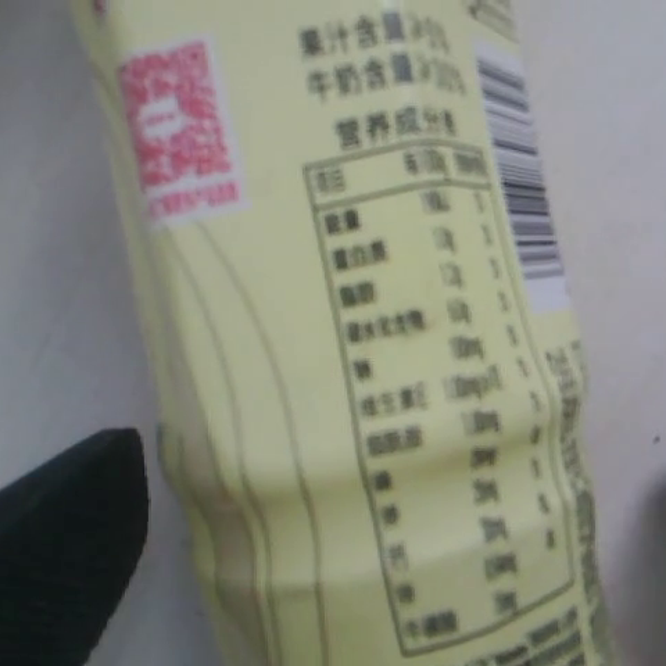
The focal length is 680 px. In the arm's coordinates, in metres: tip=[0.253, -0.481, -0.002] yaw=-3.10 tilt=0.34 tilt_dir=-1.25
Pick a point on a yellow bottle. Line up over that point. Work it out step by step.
Yellow bottle: pixel (348, 348)
Spot straight below the gripper: (426, 484)
Offset right in the picture ≈ -0.004 m
Offset up in the picture ≈ 0.028 m
Picture right, in the arm's axes = (cos(yaw), sin(yaw)) = (cos(-3.10), sin(-3.10)) = (-0.999, -0.042)
Picture up, in the arm's axes = (-sin(yaw), cos(yaw)) = (0.042, -0.999)
Move = offset right × picture right + offset up × picture up = -0.004 × (-0.999, -0.042) + 0.028 × (0.042, -0.999) = (0.005, -0.028) m
Target = tip + move = (0.253, -0.481) + (0.005, -0.028) = (0.258, -0.509) m
Distance to move = √(0.005² + (-0.028)²) = 0.028 m
Lined up before the move (within 0.02 m)? 0.028 ≥ 0.02, so no
